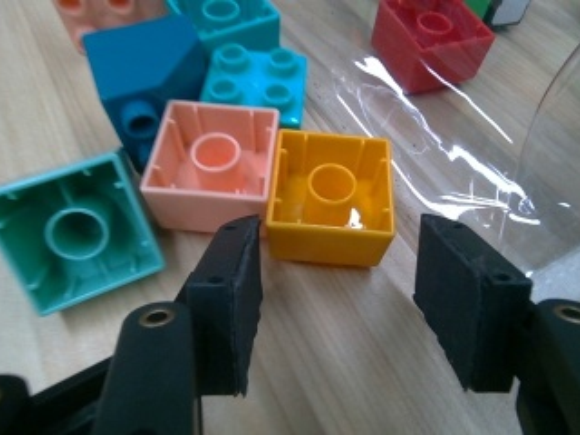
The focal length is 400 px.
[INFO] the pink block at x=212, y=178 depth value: 0.09 m
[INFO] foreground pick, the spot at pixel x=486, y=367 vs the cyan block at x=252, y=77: the spot at pixel x=486, y=367
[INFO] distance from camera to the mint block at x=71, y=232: 0.10 m
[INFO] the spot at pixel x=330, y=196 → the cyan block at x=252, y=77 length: 0.05 m
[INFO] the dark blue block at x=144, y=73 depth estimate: 0.11 m
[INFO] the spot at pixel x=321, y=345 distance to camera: 0.10 m
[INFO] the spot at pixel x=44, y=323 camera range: 0.11 m
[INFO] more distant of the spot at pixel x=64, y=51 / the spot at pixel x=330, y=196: the spot at pixel x=64, y=51
